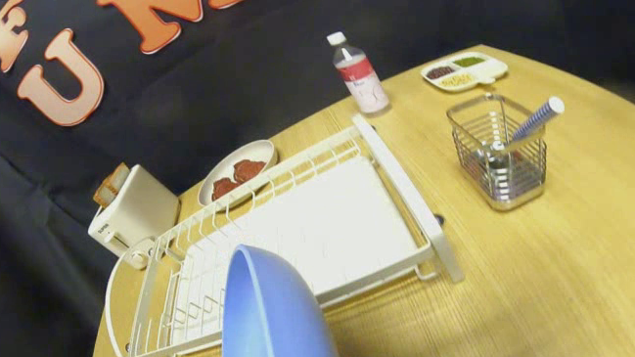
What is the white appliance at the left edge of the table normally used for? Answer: Toasting bread
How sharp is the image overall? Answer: Slightly soft and blurry
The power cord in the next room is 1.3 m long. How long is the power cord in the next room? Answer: The power cord in the next room is 1.3 m long.
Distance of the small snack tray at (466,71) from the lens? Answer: 55.8 centimetres
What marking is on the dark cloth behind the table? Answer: It has large orange letters with pale outlines on it.
